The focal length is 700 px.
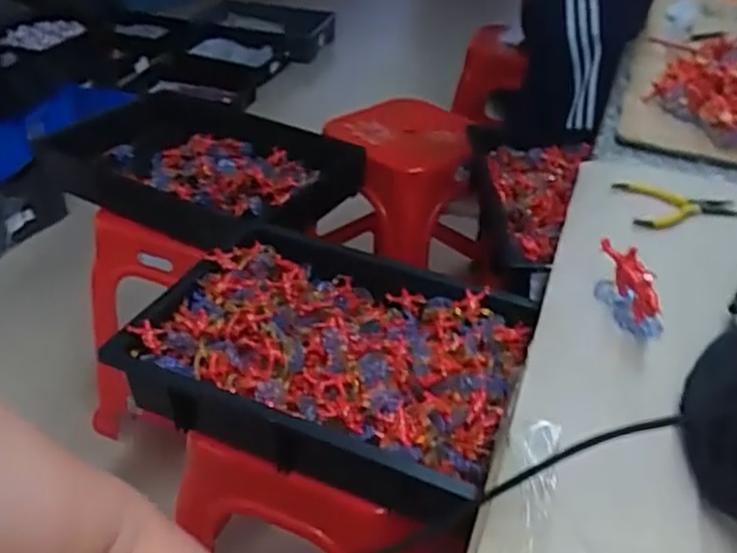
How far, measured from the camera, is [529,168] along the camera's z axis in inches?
47.48

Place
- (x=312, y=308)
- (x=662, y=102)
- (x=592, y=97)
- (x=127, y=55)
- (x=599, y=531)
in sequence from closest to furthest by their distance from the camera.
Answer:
(x=599, y=531), (x=312, y=308), (x=662, y=102), (x=592, y=97), (x=127, y=55)

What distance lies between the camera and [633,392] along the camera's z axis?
1.646 ft

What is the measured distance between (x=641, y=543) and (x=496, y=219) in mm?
1114

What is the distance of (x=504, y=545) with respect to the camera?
1.299 feet

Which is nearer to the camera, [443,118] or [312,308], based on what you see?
[312,308]

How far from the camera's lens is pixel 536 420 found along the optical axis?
1.562 ft

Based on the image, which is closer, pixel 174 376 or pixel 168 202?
pixel 174 376

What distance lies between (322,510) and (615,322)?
0.37m

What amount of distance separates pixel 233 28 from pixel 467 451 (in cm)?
243.8

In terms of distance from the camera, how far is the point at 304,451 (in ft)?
2.31

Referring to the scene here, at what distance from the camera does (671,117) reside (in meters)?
0.92

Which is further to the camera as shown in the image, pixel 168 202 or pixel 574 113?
pixel 574 113

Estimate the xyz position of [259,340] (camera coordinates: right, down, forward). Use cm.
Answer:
(-12.8, 7.5, 82.3)

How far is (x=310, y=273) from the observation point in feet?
2.99

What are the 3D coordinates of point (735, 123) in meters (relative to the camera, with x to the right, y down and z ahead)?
(0.451, -0.188, 0.863)

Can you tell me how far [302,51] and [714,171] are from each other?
6.645ft

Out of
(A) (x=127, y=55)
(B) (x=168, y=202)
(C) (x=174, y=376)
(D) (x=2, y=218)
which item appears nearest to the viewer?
(C) (x=174, y=376)

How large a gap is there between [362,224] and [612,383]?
1297 mm

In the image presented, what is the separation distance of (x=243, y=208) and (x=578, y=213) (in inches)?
23.17

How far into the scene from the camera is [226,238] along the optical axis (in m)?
1.00

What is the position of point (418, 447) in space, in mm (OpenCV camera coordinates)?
(48, 165, 677)

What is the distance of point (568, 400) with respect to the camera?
1.591 feet
